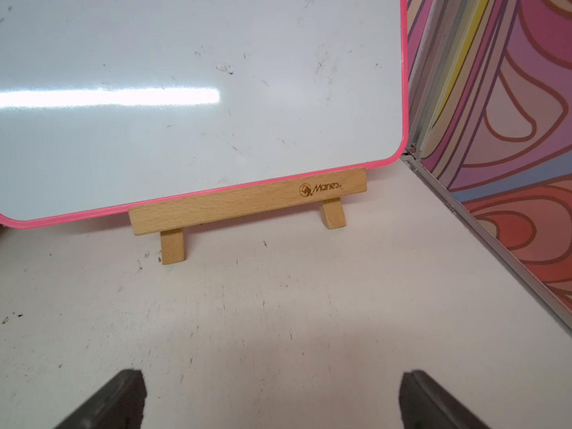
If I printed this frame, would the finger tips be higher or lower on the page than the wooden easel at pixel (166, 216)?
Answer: lower
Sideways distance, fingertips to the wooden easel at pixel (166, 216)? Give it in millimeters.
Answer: left by 85 mm
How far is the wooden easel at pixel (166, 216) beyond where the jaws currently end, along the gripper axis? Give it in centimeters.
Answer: 12.4 cm
